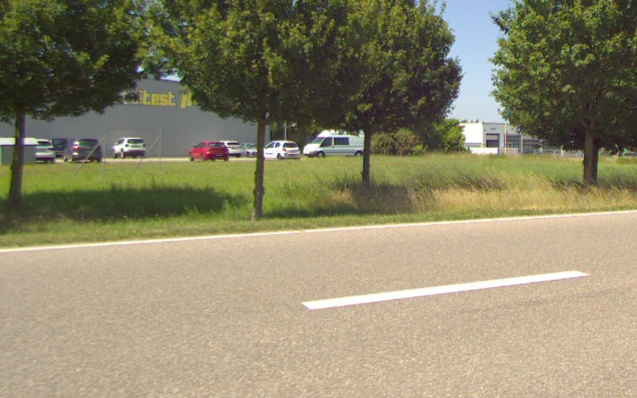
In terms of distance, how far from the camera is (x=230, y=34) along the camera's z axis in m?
13.0

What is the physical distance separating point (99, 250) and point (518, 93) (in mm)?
15225

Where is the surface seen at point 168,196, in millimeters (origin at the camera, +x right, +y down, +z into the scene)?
(-3984, -104, 19295)

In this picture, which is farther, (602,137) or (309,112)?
(602,137)

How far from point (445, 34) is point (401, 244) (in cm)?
1346

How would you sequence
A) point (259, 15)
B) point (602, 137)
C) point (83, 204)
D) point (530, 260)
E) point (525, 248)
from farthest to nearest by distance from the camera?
point (602, 137) → point (83, 204) → point (259, 15) → point (525, 248) → point (530, 260)

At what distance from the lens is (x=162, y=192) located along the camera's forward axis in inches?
804

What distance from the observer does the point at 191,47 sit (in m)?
13.2

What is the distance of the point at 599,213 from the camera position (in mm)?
10747

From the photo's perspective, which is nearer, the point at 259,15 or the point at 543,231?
the point at 543,231

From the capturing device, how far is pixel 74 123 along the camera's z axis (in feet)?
196

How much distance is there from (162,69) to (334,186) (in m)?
7.77

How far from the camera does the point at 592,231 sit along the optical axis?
9045 mm

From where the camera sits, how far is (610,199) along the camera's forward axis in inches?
490

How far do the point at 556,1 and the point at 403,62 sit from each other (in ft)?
19.2

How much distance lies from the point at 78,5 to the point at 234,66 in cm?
813

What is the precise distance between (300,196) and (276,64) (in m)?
7.82

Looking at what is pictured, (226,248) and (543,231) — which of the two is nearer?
(226,248)

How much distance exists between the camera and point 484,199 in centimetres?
1382

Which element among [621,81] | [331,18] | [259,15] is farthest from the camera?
[621,81]

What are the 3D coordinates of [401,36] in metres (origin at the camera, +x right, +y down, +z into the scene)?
(2.43, -4.61, 19.28)

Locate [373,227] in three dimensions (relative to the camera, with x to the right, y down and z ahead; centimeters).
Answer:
(79, 39, 947)

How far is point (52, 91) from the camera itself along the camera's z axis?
17097mm
